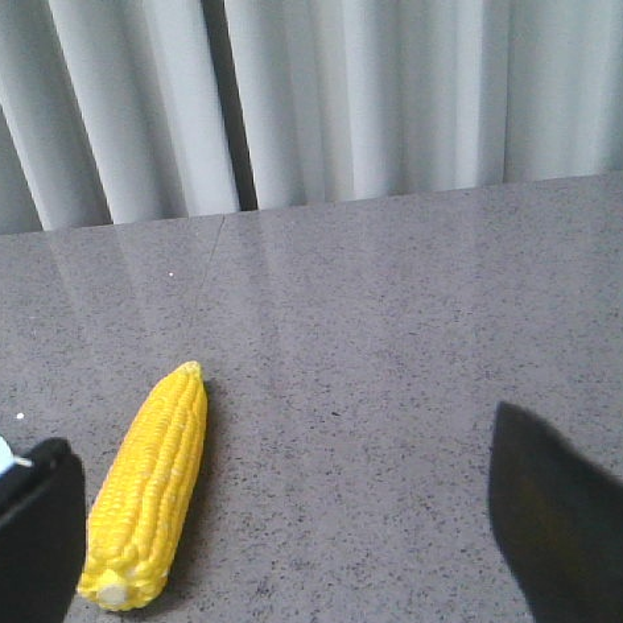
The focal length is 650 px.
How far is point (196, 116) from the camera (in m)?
0.71
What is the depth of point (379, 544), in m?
0.35
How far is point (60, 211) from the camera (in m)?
0.78
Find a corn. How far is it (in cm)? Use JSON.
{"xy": [137, 515], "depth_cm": 32.3}
